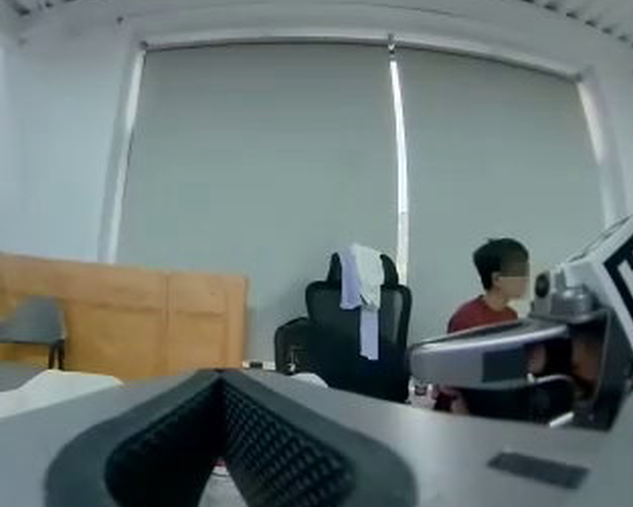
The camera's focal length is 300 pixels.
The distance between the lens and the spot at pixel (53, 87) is 1.34 m.
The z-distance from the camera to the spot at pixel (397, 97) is 1.87 m.
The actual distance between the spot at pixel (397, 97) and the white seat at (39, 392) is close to 2.42 m.
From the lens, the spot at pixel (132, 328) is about 1.36 m away.
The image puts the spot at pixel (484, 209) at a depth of 1.94 m.
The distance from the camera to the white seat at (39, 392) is 0.79 m.
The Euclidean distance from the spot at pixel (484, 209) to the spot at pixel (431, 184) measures 0.39 m.
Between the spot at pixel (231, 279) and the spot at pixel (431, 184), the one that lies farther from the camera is the spot at pixel (431, 184).
